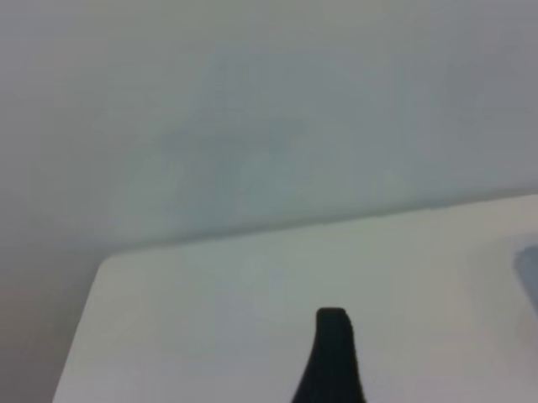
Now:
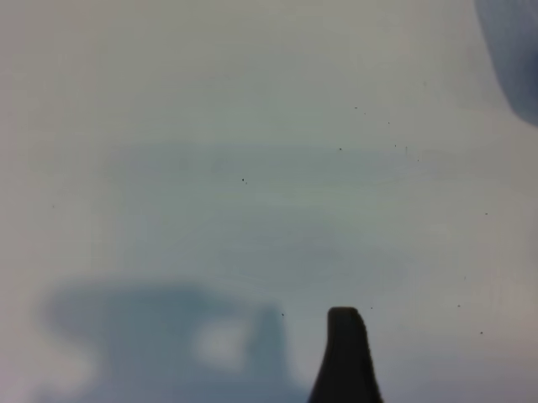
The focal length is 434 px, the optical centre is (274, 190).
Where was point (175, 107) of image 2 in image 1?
out of view
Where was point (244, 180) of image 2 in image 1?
out of view
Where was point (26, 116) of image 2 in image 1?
out of view
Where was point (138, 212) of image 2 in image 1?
out of view
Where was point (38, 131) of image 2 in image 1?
out of view
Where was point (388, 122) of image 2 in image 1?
out of view
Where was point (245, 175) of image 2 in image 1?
out of view
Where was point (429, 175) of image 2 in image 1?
out of view
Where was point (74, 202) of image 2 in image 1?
out of view
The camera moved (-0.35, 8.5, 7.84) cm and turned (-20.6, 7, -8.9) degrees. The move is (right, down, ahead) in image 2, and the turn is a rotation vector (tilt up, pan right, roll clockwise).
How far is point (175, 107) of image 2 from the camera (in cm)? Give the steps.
Match in image 1: out of view, so can't triangulate
Depth by eye ≈ 22.4 cm
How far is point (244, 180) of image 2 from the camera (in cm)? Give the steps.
Match in image 1: out of view, so can't triangulate
Depth by eye ≈ 22.0 cm
